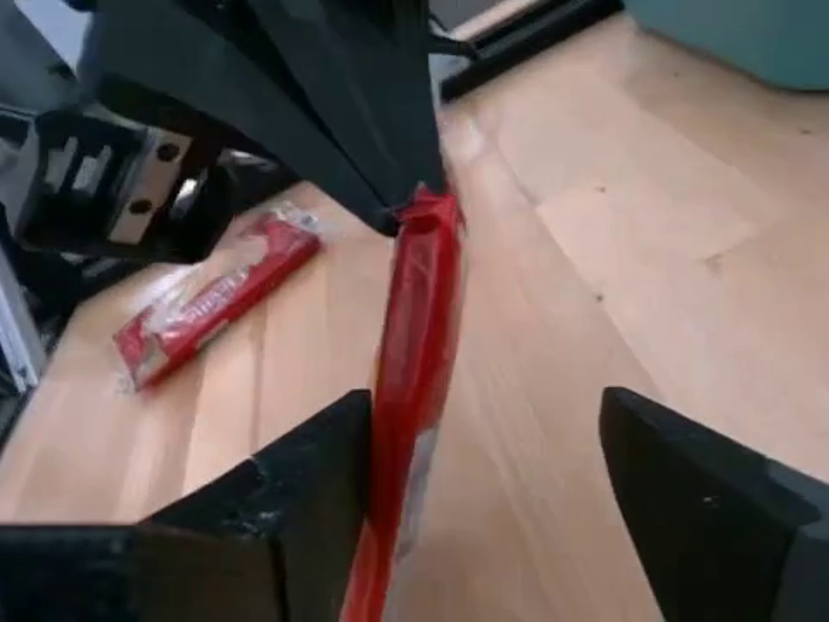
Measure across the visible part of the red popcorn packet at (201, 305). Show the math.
Physical span: about 17.0 cm
Edge pixels: (127, 366), (312, 216)
Span in the image = sqrt((312 - 127)^2 + (366 - 216)^2) = 238 px
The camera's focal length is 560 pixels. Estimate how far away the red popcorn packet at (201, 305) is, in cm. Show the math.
Depth = focal length * physical span / span in the image = 560 * 17.0 / 238 = 40.0 cm
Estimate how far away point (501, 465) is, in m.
0.222
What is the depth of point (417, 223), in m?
0.095
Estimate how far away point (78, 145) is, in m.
0.148
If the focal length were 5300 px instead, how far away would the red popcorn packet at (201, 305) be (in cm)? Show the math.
Depth = focal length * physical span / span in the image = 5300 * 17.0 / 238 = 378.6 cm
